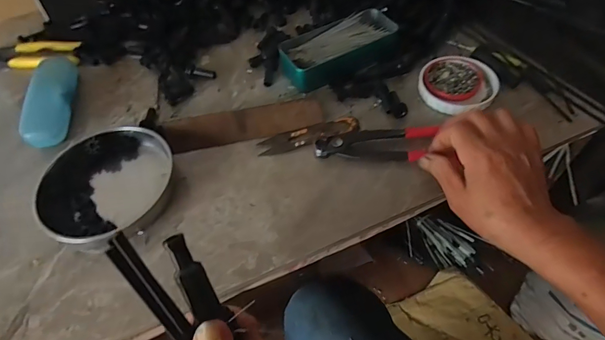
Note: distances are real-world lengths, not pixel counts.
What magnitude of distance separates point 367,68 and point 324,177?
182 mm

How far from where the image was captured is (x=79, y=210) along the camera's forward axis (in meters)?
0.418

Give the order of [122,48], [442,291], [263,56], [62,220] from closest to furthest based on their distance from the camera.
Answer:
[62,220] < [263,56] < [122,48] < [442,291]

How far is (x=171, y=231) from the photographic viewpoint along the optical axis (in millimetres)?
390

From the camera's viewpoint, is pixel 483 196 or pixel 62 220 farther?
pixel 62 220

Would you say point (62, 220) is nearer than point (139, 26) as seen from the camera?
Yes

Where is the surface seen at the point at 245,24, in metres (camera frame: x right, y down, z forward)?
(-0.087, -0.223, 0.595)

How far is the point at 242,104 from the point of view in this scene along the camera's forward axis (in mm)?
497

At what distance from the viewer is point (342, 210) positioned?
0.387 meters

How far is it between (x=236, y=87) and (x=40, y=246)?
28.8cm

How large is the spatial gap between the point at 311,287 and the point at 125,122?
0.330 metres

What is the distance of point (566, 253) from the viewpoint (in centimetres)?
29.1

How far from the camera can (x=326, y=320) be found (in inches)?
19.25

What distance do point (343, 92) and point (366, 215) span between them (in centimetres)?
17.8

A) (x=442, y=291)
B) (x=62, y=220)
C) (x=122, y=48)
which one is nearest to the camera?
(x=62, y=220)

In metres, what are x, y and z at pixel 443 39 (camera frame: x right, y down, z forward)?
(0.194, -0.181, 0.535)

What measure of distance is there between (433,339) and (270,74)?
0.875 m

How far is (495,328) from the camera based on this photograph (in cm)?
103.3

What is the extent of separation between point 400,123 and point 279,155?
0.149m

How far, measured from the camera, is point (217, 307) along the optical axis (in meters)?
0.244

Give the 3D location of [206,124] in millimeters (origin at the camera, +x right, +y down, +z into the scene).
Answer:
(-112, -52, 450)

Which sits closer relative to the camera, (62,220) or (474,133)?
(474,133)

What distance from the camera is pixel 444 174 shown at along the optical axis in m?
0.363
